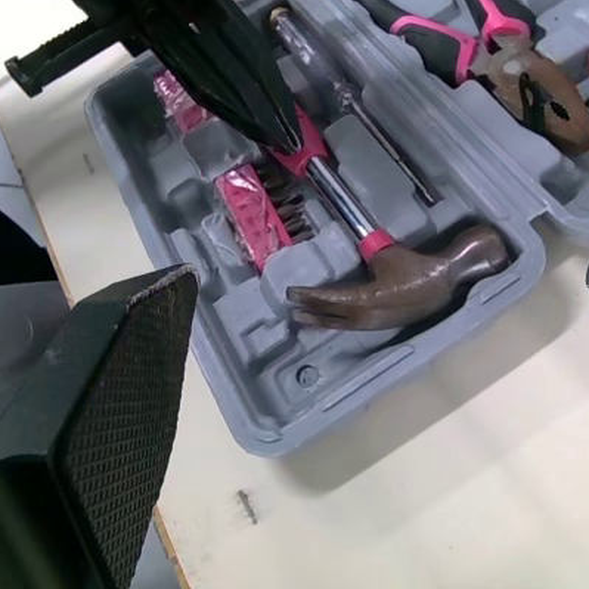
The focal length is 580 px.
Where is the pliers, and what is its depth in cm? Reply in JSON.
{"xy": [498, 58], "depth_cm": 23.2}
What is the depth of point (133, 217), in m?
0.239
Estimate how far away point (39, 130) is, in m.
0.305
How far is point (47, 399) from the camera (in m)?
0.060
